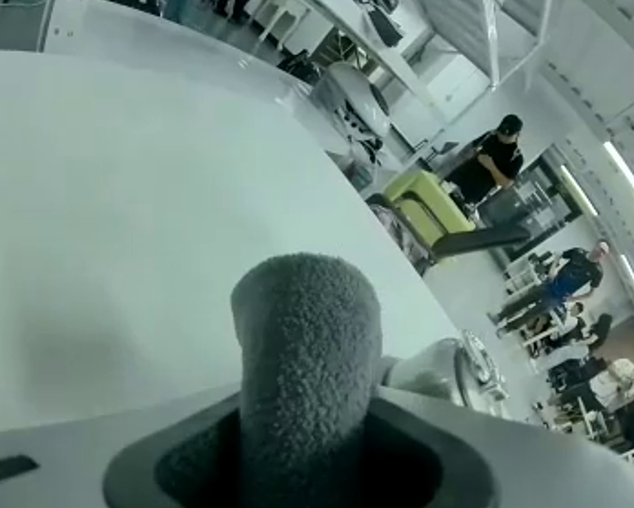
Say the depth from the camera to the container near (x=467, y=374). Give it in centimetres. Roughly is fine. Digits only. 10
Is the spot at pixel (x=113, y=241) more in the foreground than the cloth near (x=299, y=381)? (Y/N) N.
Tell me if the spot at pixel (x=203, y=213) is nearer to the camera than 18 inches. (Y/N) Y.
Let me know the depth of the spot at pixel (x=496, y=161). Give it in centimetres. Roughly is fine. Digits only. 217
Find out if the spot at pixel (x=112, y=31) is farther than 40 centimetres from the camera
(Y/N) Y.
